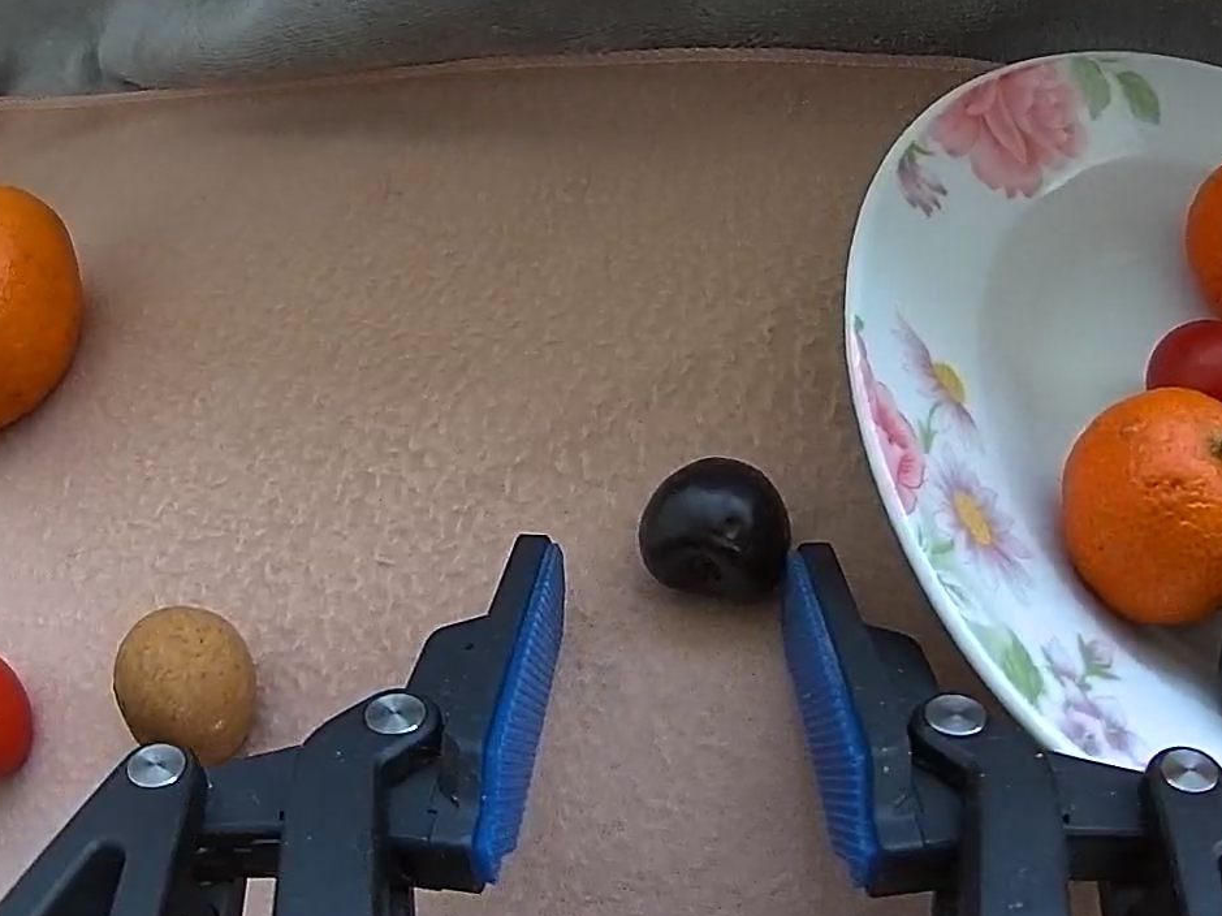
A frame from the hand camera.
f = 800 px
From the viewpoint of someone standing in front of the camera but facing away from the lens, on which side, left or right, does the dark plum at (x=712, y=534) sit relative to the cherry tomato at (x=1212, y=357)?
Left.
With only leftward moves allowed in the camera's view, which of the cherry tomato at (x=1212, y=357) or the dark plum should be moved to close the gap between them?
The cherry tomato.
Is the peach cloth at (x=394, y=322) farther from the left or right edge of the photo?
Right.
